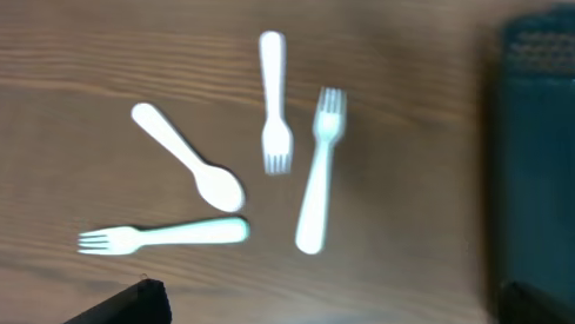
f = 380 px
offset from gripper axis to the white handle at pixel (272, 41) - 6.2 cm left, 1.0 cm up.
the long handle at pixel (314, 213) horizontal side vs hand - Left.
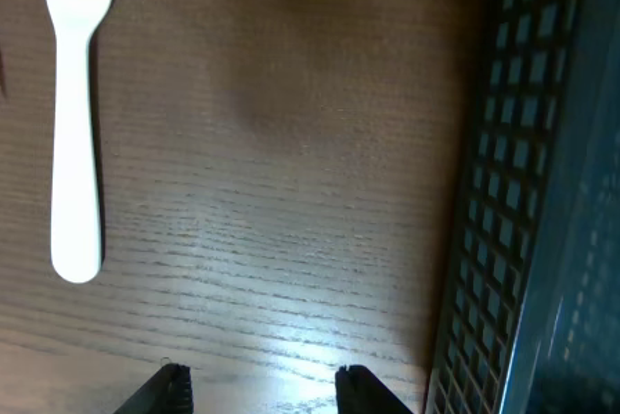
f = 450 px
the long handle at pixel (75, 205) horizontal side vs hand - Left.
